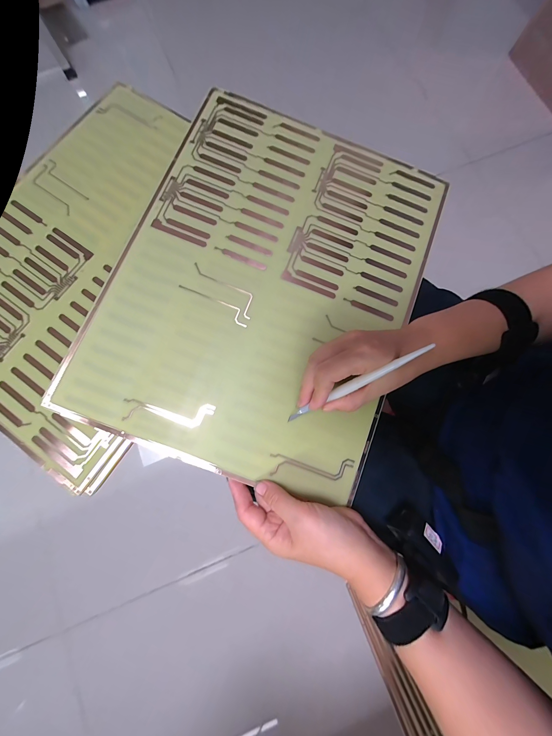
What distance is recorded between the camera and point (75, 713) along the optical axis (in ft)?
2.063

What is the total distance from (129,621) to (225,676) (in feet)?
0.954

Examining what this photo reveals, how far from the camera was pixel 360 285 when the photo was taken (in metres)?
0.319

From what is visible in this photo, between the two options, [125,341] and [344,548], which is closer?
[344,548]

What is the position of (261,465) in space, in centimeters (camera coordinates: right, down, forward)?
(-1.5, 10.1, 28.0)

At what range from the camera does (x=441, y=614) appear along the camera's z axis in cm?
21.9

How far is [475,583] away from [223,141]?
22.22 inches

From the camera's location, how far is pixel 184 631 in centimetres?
72.0

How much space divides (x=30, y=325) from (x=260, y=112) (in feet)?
1.241

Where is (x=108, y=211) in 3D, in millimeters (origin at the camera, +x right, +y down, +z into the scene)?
(-208, -194, 338)

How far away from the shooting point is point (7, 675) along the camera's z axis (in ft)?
2.052

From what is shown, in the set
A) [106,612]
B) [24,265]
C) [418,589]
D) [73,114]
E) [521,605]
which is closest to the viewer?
[418,589]

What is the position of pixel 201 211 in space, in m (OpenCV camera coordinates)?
(-0.086, -0.181, 0.314)

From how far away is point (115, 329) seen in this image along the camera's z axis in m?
0.283

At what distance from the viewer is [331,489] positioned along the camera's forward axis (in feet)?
0.934

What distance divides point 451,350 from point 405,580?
20.8 cm

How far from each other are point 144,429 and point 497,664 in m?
0.353

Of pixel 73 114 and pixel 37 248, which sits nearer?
pixel 37 248

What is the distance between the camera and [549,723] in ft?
0.616

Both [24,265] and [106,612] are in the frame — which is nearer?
[24,265]

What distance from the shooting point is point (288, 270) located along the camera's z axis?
31.5 centimetres

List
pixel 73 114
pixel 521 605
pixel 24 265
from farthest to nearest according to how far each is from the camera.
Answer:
pixel 73 114 → pixel 24 265 → pixel 521 605

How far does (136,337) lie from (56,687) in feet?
3.050
